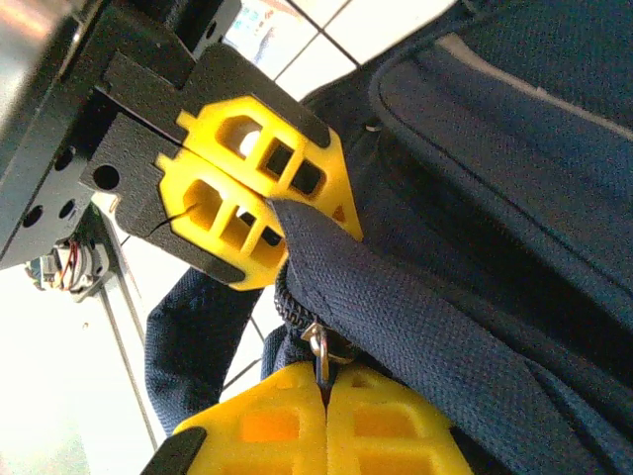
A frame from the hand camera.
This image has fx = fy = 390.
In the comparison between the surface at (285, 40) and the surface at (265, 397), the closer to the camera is the surface at (265, 397).
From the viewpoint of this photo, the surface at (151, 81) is 0.09m away.
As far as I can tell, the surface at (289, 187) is 0.11m from the camera.
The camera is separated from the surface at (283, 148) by 0.11m.
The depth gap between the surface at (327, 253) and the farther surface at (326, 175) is 0.03m.
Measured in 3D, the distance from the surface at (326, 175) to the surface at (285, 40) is 0.31m.
